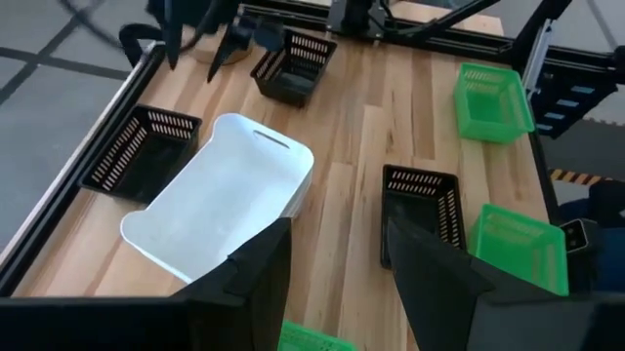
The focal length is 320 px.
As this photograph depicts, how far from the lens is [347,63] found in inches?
25.93

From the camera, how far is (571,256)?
1.484 ft

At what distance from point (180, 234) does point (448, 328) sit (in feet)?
1.295

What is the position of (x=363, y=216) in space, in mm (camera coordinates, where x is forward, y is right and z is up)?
(481, 74, -59)

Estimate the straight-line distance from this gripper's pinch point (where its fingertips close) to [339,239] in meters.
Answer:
0.358

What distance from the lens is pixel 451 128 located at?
0.590m

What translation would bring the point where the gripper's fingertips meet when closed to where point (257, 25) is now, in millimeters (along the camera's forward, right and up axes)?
(259, -78, 198)

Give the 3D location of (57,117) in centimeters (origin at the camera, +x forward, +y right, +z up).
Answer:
(154.1, -127.1, 30.0)

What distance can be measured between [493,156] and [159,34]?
26.34 inches

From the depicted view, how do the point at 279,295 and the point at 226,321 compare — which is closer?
the point at 226,321

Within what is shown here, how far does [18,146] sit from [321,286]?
68.24 inches

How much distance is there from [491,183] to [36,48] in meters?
2.360

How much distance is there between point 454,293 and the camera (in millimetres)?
67

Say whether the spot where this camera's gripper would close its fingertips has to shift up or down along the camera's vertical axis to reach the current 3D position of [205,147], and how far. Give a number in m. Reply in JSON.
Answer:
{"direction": "up", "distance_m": 0.058}

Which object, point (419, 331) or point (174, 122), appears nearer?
point (419, 331)

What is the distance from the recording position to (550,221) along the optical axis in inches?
19.86

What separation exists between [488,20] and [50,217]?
3.221 feet

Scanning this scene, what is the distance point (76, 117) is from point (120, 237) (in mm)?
1494

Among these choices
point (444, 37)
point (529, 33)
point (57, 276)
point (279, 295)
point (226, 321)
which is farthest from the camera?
point (444, 37)

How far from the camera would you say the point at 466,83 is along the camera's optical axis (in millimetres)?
629

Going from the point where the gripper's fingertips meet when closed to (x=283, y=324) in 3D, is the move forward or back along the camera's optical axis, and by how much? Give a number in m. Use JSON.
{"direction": "forward", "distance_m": 0.248}

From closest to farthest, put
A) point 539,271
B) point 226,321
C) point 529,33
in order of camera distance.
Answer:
1. point 226,321
2. point 539,271
3. point 529,33

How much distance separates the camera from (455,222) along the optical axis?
0.446 metres

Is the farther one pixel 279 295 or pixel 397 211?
pixel 397 211

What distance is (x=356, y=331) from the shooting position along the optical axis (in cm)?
39.8

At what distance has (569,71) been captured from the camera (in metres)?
0.702

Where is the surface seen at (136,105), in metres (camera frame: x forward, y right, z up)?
(0.490, -0.279, 0.113)
